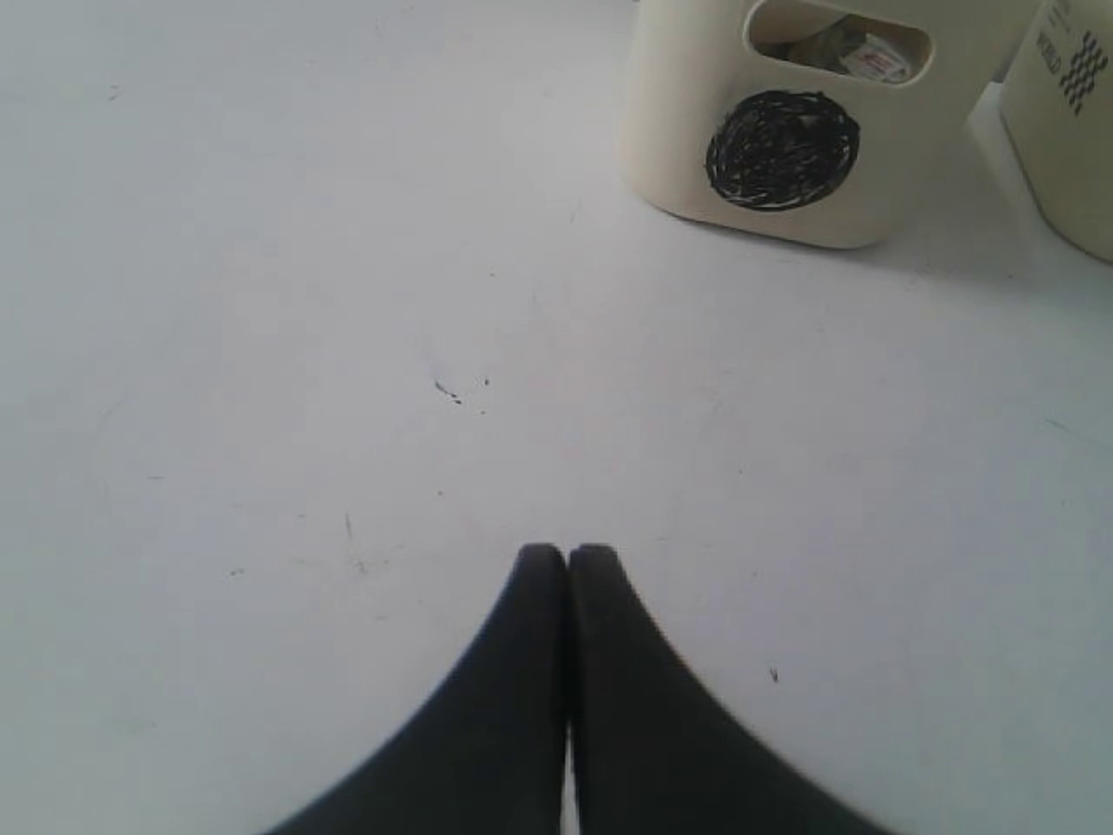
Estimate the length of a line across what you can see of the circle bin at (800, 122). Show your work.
Real size: about 14.3 cm
Edge pixels: (623, 124), (962, 124)
Apparent size = 962 - 623 = 339 px
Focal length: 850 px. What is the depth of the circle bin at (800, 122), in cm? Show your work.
Distance from the camera = focal length * real size / apparent size = 850 * 14.3 / 339 = 35.9 cm
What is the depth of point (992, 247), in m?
0.458
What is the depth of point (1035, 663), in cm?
26.7
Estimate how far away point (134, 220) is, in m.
0.348
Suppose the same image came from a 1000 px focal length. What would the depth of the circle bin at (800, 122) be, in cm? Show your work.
Distance from the camera = focal length * real size / apparent size = 1000 * 14.3 / 339 = 42.2 cm
